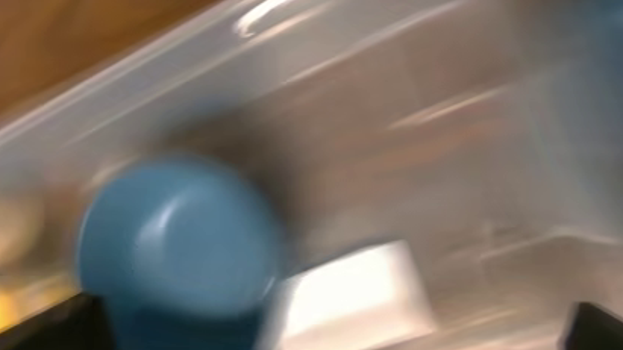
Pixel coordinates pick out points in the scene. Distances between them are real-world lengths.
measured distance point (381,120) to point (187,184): 163 mm
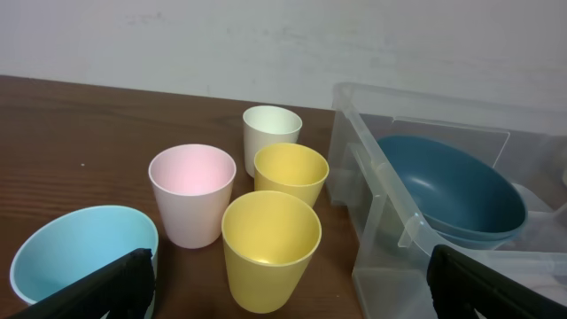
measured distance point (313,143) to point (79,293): 443 mm
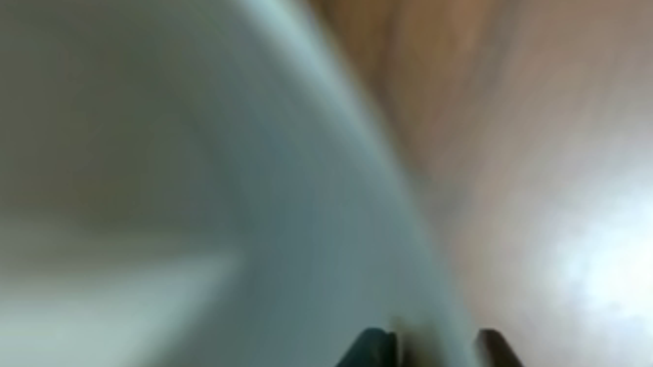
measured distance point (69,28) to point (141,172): 27 mm
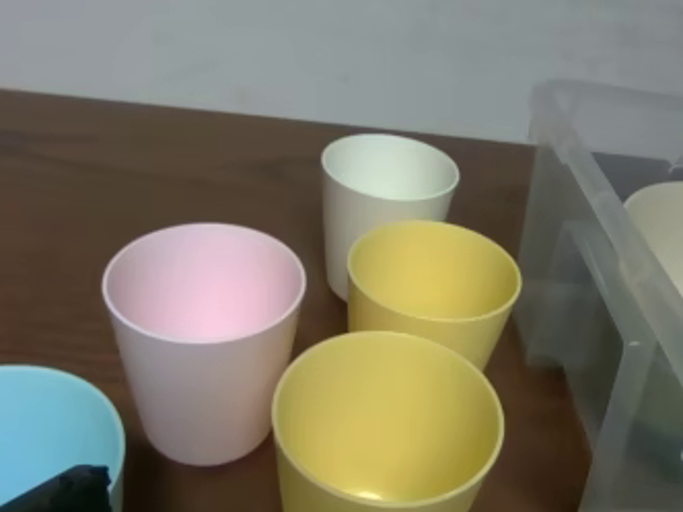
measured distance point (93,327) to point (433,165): 200 mm
